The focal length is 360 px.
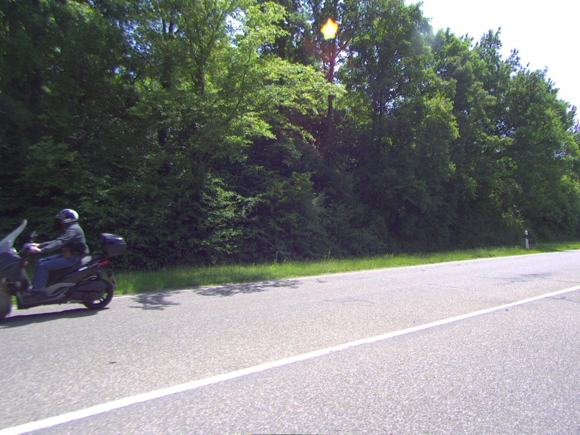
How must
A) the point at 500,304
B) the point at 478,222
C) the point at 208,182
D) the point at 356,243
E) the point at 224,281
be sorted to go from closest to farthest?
the point at 500,304 → the point at 224,281 → the point at 208,182 → the point at 356,243 → the point at 478,222

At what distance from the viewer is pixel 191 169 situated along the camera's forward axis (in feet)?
44.9

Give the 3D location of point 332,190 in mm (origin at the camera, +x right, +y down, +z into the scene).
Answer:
(2151, -1333, 18136)

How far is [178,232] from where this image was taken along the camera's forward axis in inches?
503

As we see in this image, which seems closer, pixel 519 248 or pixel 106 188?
pixel 106 188

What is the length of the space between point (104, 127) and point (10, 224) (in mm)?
6731

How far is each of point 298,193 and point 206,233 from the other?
456 cm

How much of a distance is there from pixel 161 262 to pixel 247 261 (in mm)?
6243

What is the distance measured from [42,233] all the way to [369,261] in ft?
36.3

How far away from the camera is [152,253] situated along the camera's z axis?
6.66 metres

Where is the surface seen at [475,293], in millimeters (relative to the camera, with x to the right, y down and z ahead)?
(3889, 1538, 7490)

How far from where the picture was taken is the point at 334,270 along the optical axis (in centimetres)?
1085

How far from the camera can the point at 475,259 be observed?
14.6m

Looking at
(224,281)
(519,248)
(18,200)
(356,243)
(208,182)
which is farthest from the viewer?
(519,248)

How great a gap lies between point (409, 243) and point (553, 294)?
13.2 m

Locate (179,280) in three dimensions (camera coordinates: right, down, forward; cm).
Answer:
(-267, 145, 857)

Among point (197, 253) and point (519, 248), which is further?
point (519, 248)

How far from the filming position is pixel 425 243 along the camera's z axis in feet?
70.9

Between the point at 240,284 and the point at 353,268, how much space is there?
14.9 feet

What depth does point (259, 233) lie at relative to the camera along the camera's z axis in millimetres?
14746

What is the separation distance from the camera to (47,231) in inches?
397

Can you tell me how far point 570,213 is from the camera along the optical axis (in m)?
35.4

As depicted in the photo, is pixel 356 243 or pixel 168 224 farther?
pixel 356 243
